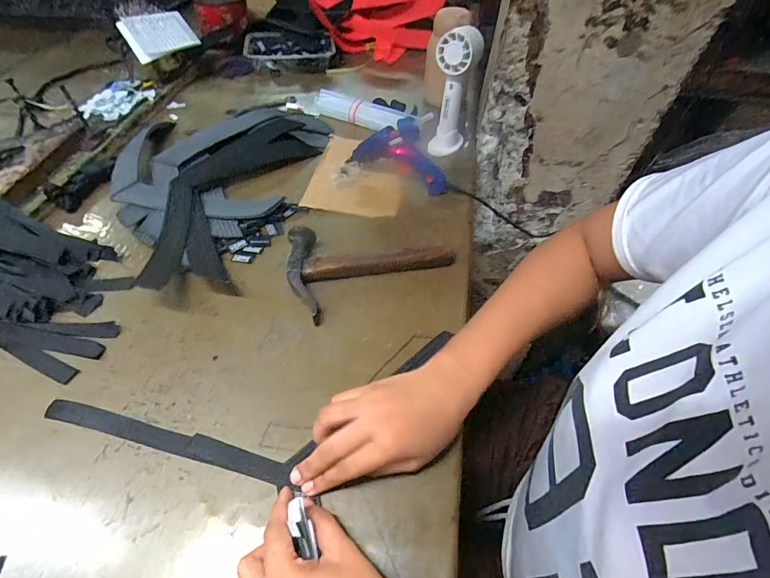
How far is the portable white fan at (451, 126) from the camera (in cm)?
57.2
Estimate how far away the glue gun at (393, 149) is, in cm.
52.9
